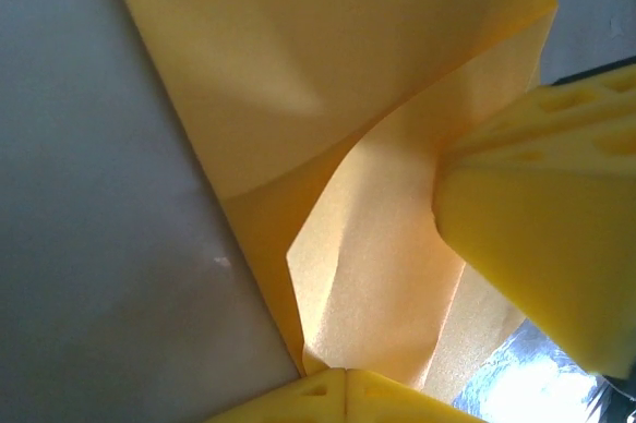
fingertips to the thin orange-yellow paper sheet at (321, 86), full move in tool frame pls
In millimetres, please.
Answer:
For the tool tip to get to the thin orange-yellow paper sheet, move it 4 mm left, 63 mm up and 6 mm forward.
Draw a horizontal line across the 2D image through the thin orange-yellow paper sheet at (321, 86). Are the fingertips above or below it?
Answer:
The fingertips appear below the thin orange-yellow paper sheet at (321, 86) in the 2D image.
